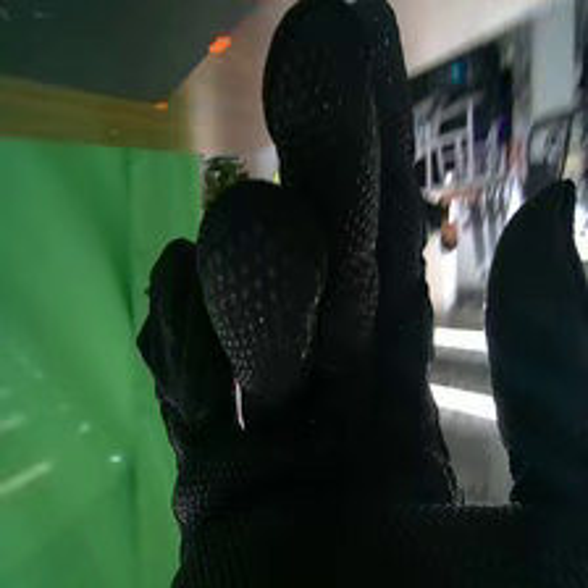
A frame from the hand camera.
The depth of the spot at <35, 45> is 20.4 cm.
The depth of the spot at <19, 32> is 19.4 cm.
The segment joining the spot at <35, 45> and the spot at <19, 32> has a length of 1.0 cm.
